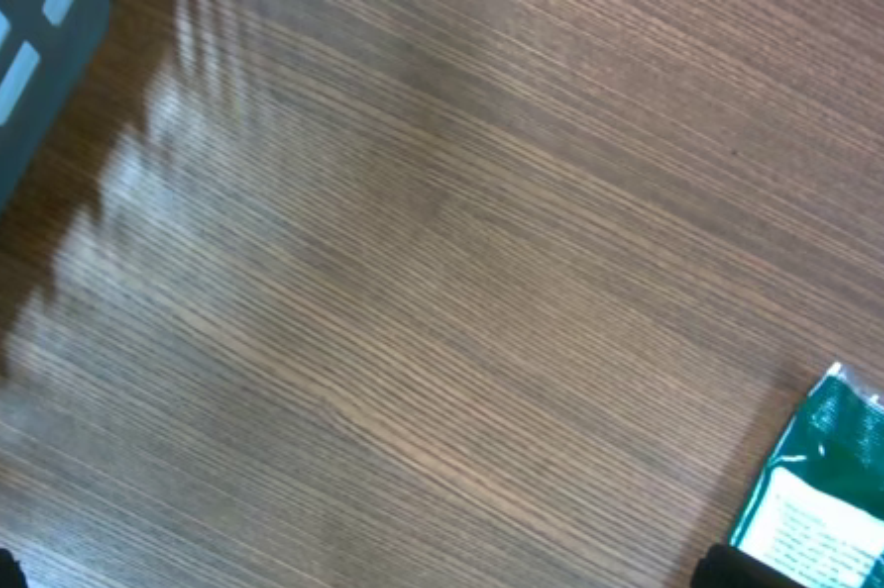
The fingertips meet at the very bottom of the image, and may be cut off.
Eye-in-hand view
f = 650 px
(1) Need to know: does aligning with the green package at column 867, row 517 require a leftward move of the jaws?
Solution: no
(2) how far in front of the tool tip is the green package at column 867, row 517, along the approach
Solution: approximately 5.0 inches
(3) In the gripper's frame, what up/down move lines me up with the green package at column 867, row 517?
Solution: down: 3.7 inches
